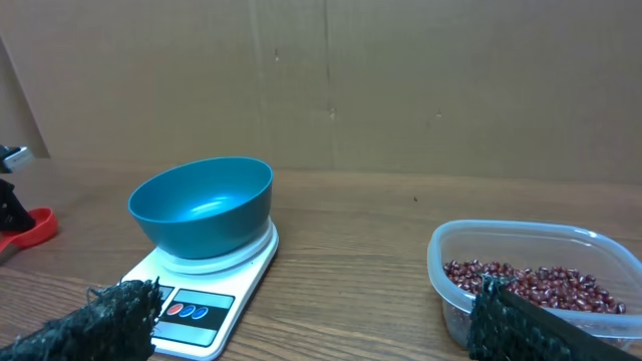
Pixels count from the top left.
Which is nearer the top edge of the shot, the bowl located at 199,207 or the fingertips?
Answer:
The bowl located at 199,207 is nearer the top of the shot than the fingertips.
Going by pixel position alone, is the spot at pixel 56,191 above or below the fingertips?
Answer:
In the image, the spot at pixel 56,191 is above the fingertips.
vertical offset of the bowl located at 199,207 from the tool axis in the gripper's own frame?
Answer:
For the arm to point straight at the bowl located at 199,207, its up/down shift in the tool frame is 6 inches down.
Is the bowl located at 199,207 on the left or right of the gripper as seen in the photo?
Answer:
Easy: left.
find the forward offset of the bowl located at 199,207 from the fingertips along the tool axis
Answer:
13 inches more.
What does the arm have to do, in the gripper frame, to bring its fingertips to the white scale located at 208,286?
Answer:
Shift 5 inches left, 7 inches down and 8 inches forward.
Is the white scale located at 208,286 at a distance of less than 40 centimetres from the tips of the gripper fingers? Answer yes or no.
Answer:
yes
